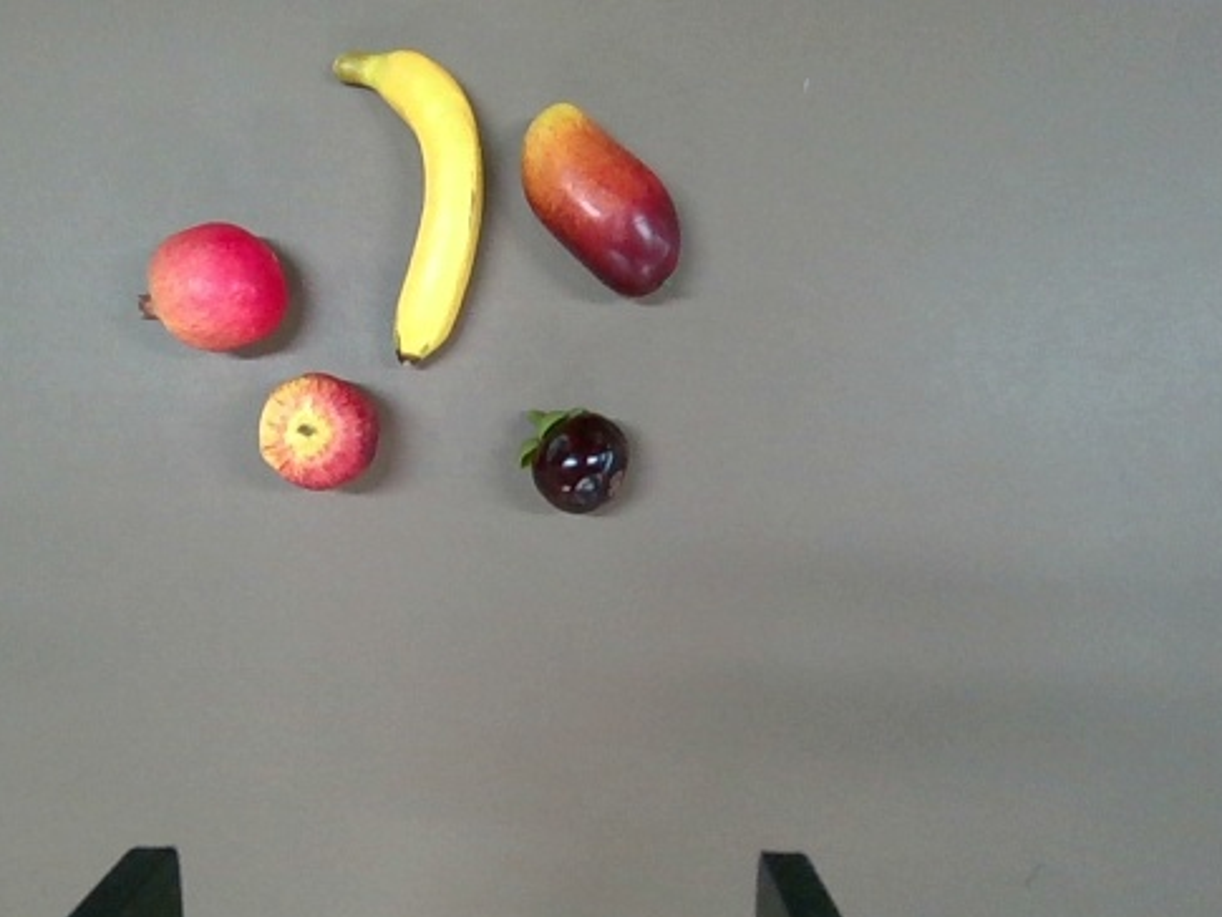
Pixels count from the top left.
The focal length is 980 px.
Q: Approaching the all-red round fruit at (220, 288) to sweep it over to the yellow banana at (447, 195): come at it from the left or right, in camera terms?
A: Left.
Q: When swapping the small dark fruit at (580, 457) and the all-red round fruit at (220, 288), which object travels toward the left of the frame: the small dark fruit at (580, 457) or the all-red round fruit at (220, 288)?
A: The small dark fruit.
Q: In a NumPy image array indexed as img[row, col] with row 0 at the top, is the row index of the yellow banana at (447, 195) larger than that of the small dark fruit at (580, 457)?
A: No.
